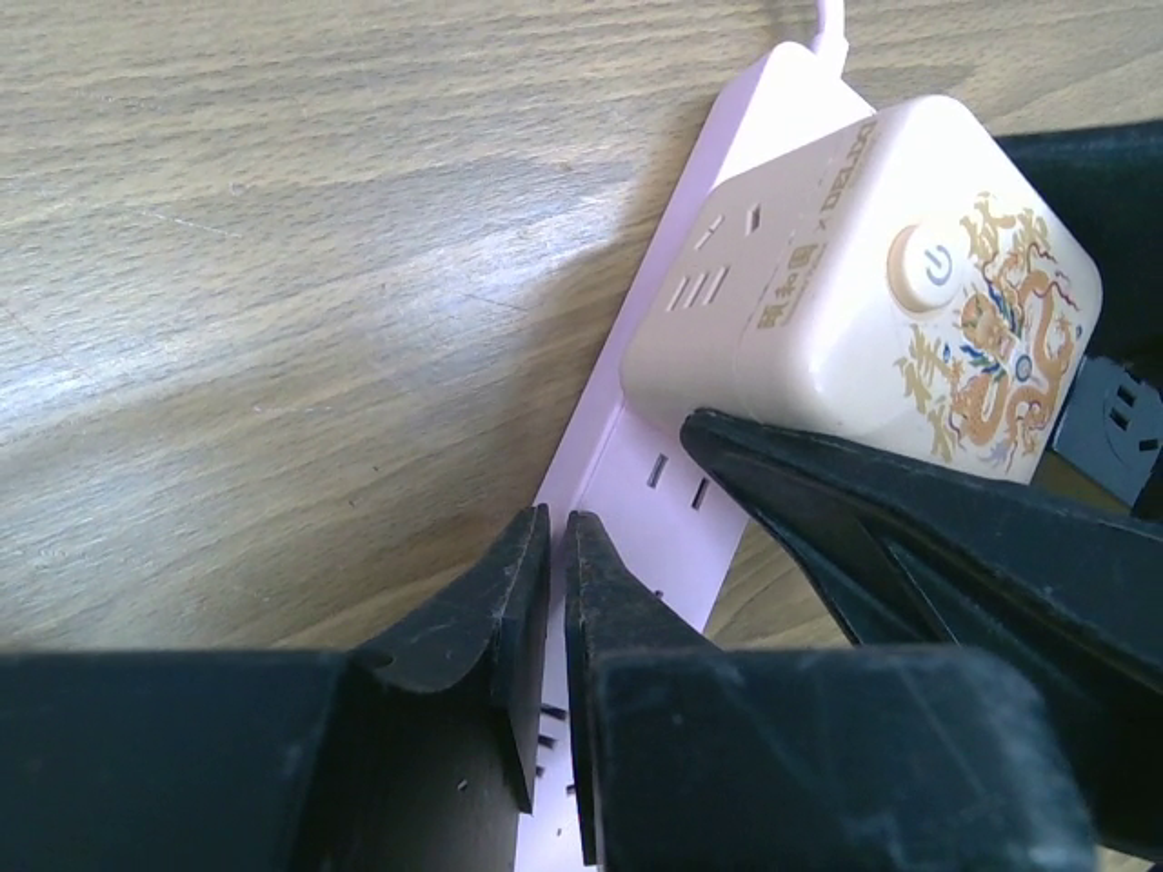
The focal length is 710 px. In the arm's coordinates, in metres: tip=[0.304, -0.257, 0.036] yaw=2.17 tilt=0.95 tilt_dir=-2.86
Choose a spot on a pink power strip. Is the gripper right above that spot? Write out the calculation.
Pink power strip: at (624, 471)
Going straight down, the gripper lands at: (558, 523)
Offset right in the image ≈ 0.017 m
Offset up in the image ≈ 0.010 m
Image right, in the arm's axes = (cos(yaw), sin(yaw)) = (cos(2.17), sin(2.17)) = (-0.564, 0.826)
Image up, in the arm's axes = (-sin(yaw), cos(yaw)) = (-0.826, -0.564)
Move = offset right × image right + offset up × image up = 0.017 × (-0.564, 0.826) + 0.010 × (-0.826, -0.564) = (-0.018, 0.008) m
Goal = tip + move = (0.304, -0.257) + (-0.018, 0.008) = (0.286, -0.249) m
Distance to move = √((-0.018)² + 0.008²) = 0.01970 m
Lined up (within 0.02 m)? 0.01970 < 0.02, so yes
